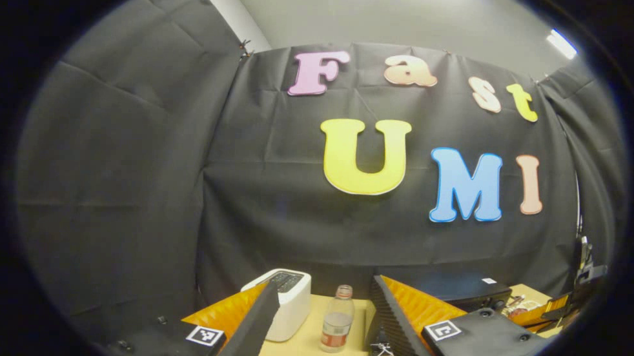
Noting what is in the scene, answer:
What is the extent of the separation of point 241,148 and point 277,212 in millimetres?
352

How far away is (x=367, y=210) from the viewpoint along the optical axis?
29.01 inches

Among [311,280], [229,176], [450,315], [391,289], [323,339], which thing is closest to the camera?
[450,315]

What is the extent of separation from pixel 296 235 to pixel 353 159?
397 millimetres

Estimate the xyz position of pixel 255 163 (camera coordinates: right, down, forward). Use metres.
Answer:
(-0.252, -0.070, 0.826)

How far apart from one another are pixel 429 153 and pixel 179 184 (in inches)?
38.91

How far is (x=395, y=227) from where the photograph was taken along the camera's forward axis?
70.3 cm

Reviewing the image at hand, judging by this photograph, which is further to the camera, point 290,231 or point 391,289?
point 290,231

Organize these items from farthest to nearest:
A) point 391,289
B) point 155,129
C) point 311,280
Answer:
point 311,280, point 155,129, point 391,289

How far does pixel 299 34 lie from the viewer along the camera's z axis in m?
1.824

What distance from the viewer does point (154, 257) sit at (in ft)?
1.648

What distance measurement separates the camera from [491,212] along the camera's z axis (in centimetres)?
62.6

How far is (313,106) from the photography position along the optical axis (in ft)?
2.830

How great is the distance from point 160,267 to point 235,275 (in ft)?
1.164

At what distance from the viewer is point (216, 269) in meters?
0.779

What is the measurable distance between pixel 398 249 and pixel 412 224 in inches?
4.71

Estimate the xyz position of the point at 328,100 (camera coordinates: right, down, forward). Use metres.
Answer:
(0.049, -0.390, 0.860)

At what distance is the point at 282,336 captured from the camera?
0.362m

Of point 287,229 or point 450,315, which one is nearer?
point 450,315

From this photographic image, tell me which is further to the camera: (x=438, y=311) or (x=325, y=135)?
(x=325, y=135)

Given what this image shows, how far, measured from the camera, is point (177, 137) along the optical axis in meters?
0.661

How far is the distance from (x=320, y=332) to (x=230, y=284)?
53.0 cm

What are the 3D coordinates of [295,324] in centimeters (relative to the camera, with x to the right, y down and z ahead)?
(-5.9, 43.9, 41.7)
